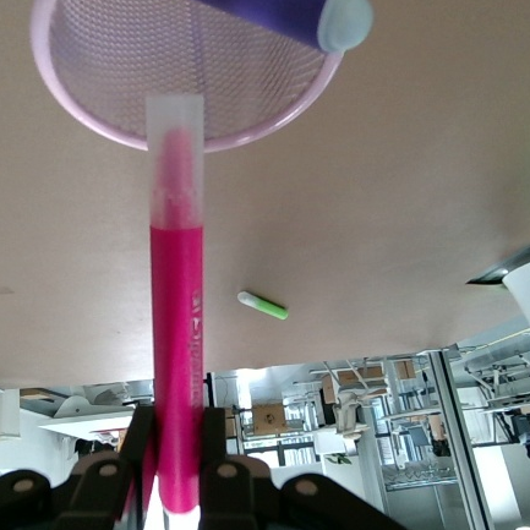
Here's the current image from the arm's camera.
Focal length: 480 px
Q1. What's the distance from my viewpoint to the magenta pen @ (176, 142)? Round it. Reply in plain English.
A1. The magenta pen @ (176, 142) sits about 5 in away.

